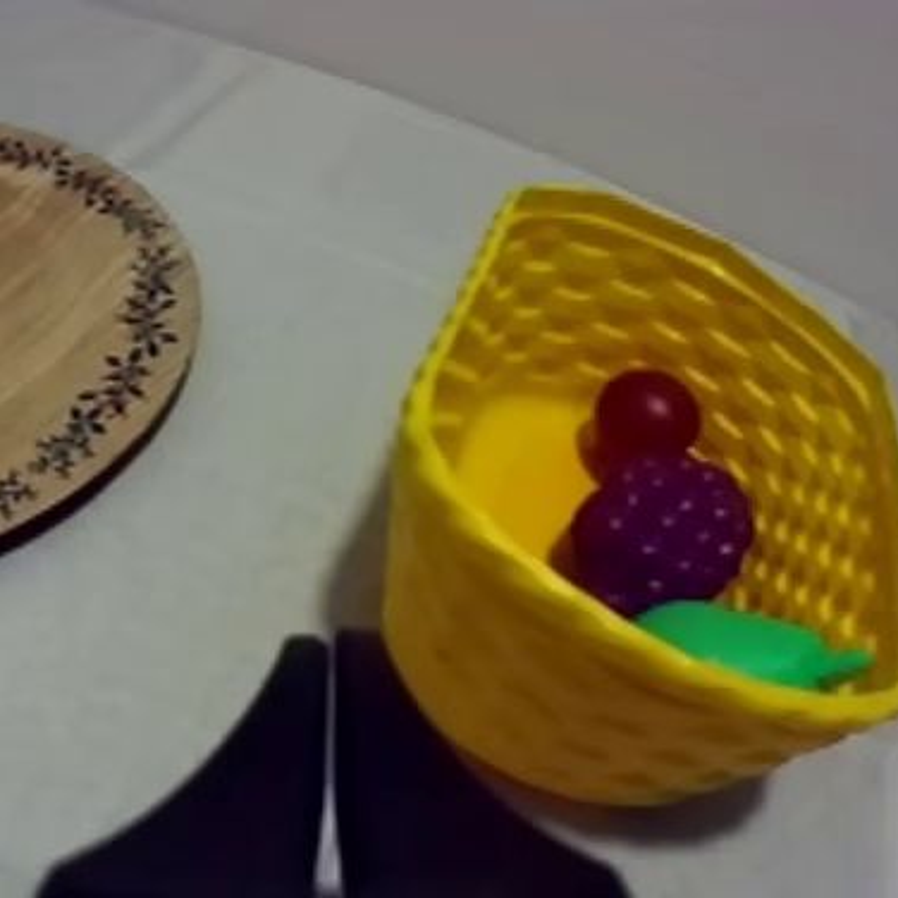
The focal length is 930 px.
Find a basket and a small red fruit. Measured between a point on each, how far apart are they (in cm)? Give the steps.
Basket: at (622, 724), depth ≈ 23.3 cm
Small red fruit: at (646, 421), depth ≈ 37.6 cm
Offset across the image ≈ 9.8 cm
Depth offset = 37.6 - 23.3 = 14.3 cm
Total distance = √(offset across the image² + depth offset²) = √(9.8² + 14.3²) = 17.3 cm
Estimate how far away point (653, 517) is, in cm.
32.5
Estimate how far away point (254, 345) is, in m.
0.403
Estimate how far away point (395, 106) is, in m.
0.605
